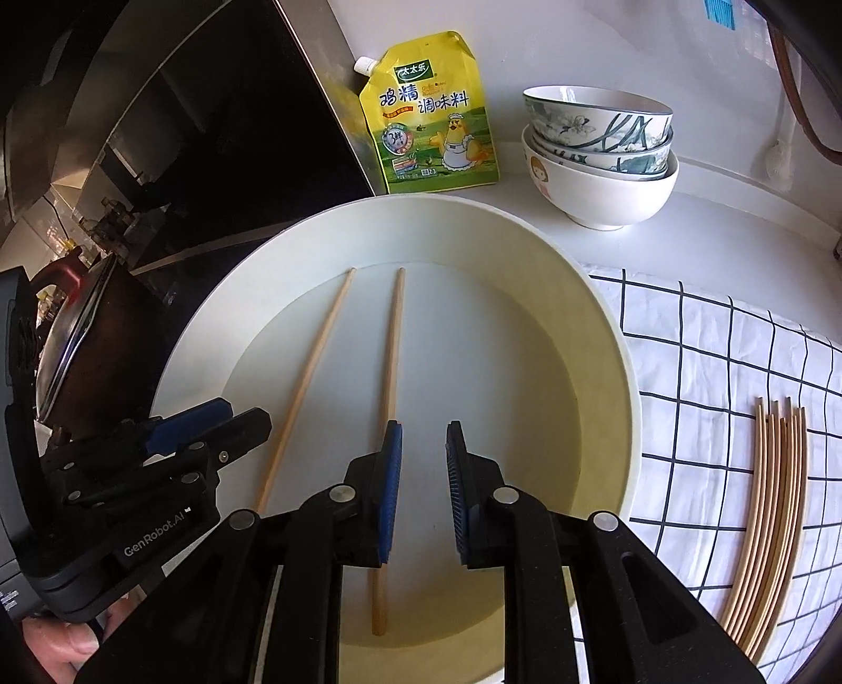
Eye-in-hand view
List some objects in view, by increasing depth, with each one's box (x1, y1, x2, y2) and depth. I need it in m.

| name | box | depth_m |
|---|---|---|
| white patterned bowl | [524, 85, 673, 152] | 0.138 |
| wooden chopstick | [369, 267, 406, 636] | 0.141 |
| white patterned bowl | [527, 129, 672, 180] | 0.148 |
| white patterned bowl | [522, 126, 679, 230] | 0.192 |
| wooden chopstick | [255, 268, 356, 515] | 0.208 |
| yellow seasoning pouch | [360, 32, 499, 193] | 0.247 |

